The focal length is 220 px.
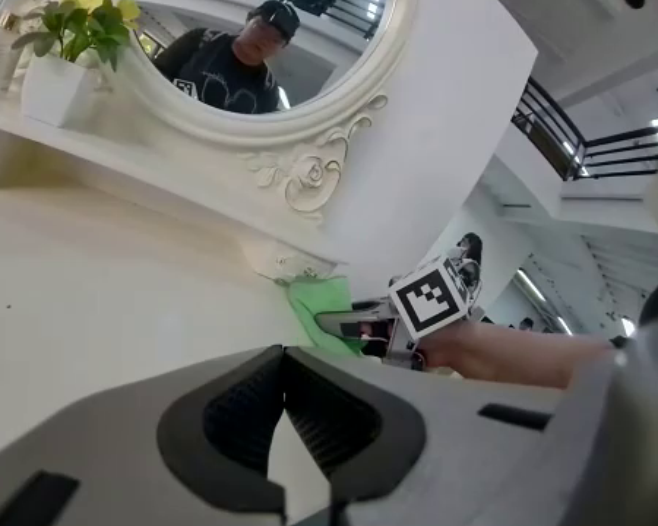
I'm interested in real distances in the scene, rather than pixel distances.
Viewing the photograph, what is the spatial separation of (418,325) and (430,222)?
1.917ft

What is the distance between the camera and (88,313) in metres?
0.107

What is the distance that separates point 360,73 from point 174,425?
0.521m

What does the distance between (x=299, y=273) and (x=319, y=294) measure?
0.218 ft

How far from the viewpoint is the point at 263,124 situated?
293mm

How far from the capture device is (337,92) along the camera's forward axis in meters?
0.348

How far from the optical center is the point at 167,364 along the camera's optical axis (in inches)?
5.40

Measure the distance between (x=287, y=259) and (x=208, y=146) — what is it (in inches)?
8.81

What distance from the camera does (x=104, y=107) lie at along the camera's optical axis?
15.1cm

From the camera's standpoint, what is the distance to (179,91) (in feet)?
0.646

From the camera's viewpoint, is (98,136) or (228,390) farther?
(98,136)

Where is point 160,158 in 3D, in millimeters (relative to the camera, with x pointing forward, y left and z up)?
(227, 231, 146)

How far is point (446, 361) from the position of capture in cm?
25.0

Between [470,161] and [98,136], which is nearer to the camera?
[98,136]

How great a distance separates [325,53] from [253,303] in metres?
3.339

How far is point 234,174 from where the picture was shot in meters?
0.330

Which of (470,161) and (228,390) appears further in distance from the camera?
(470,161)

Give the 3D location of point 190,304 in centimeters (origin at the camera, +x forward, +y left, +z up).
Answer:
(20.3, 14.4, -4.8)

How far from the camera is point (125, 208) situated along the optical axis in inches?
8.87

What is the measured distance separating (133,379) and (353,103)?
1.640 feet

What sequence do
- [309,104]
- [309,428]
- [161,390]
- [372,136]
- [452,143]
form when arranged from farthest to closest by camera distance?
[452,143]
[372,136]
[309,104]
[309,428]
[161,390]

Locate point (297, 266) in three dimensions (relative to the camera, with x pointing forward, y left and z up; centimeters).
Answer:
(37.7, 5.3, -0.7)

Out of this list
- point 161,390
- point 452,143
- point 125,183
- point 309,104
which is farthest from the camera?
point 452,143
